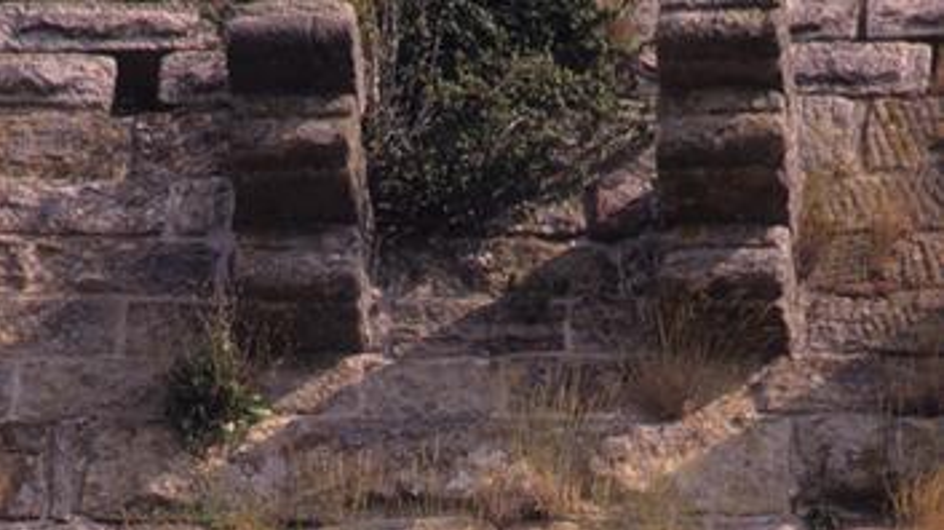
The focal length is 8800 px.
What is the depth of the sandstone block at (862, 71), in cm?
2142.2
